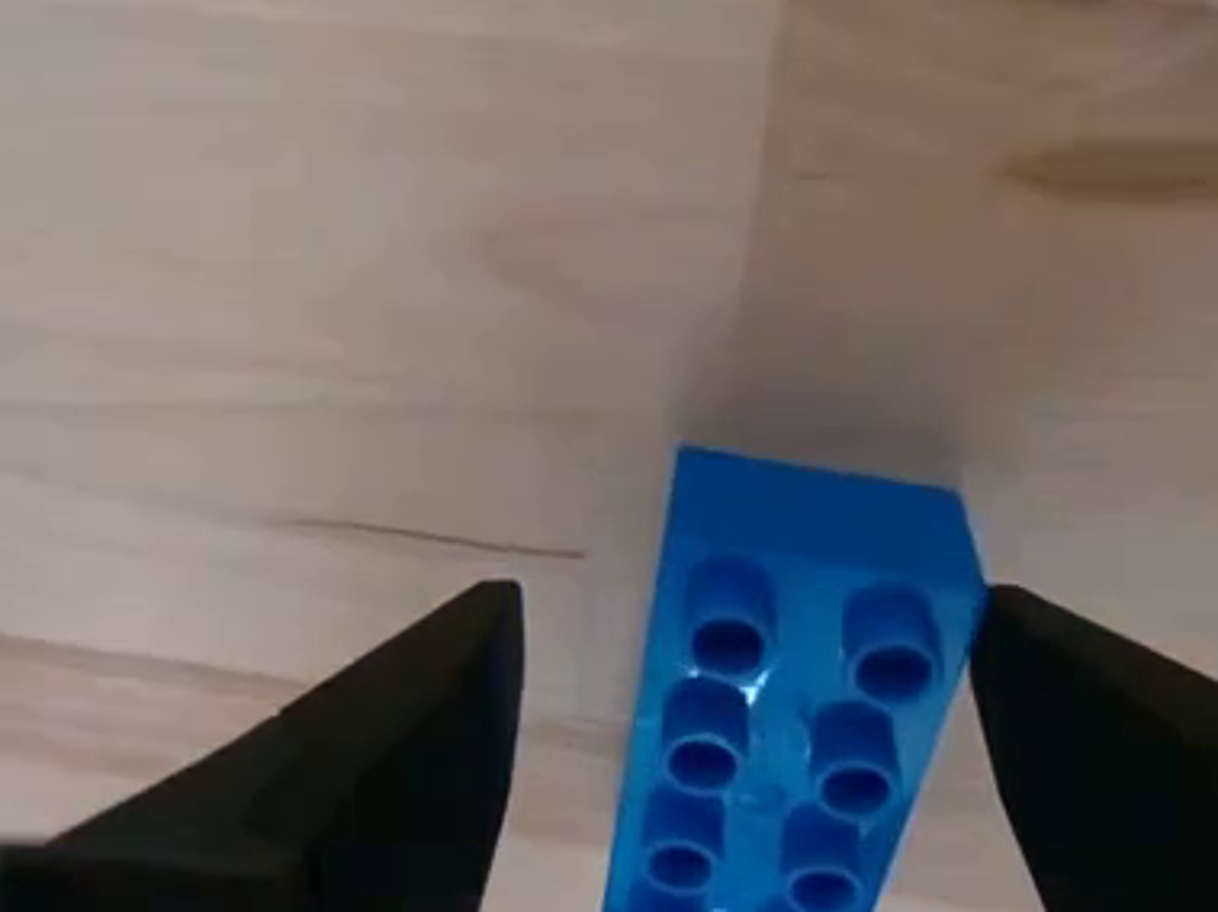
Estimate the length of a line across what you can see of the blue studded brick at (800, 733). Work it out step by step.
True size: about 3.0 cm
Endpoints: (639, 706), (930, 755)
Size in the image = sqrt((930 - 639)^2 + (755 - 706)^2) = 295 px
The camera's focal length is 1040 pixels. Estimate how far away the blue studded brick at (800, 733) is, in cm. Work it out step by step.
Depth = focal length * true size / size in the image = 1040 * 3.0 / 295 = 10.6 cm
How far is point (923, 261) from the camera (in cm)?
9.9
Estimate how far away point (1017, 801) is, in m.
0.094
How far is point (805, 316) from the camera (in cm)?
10.4
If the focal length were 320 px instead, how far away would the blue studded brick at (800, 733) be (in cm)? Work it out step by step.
Depth = focal length * true size / size in the image = 320 * 3.0 / 295 = 3.3 cm
